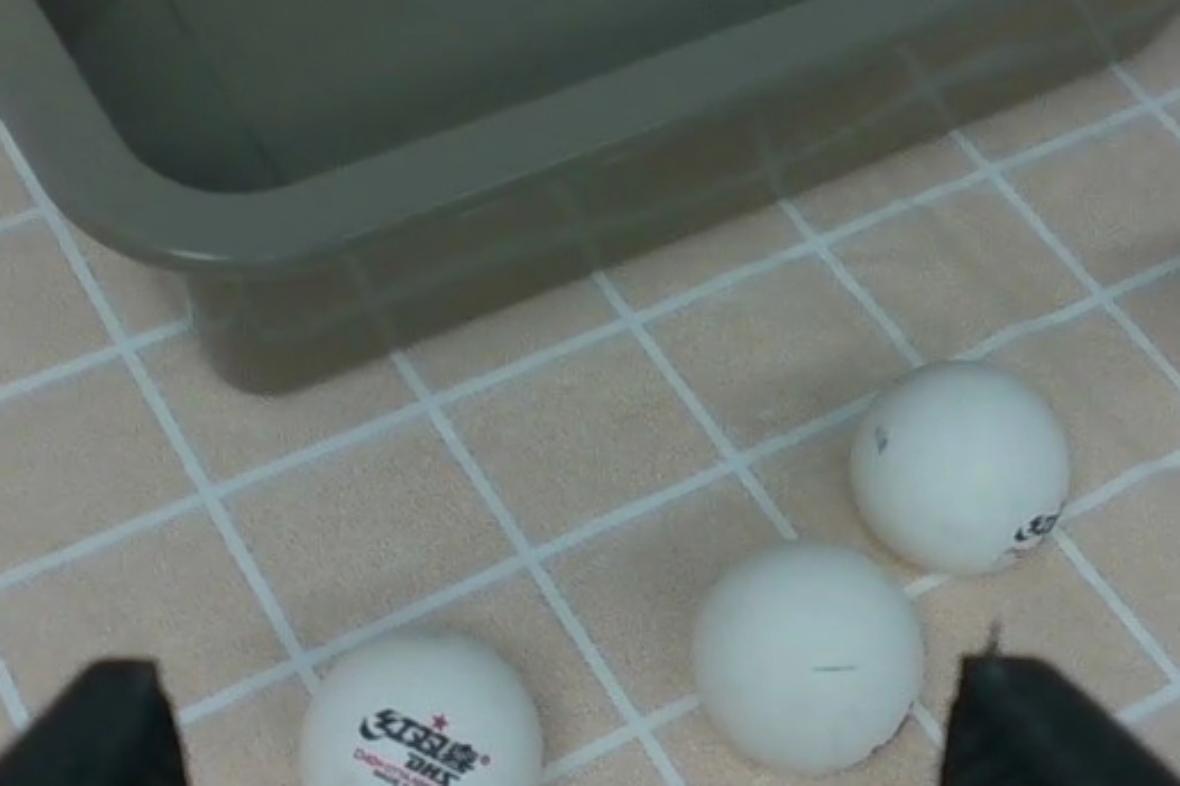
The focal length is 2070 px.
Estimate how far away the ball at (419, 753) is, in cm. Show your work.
Physical size ≈ 3.8 cm
Edge pixels: (300, 753), (541, 753)
Size in pixels = 541 - 300 = 241 px
Depth = focal length * physical size / size in pixels = 2070 * 3.8 / 241 = 32.6 cm
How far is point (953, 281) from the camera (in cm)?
44.2
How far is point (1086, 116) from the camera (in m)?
0.48
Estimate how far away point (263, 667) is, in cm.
36.3
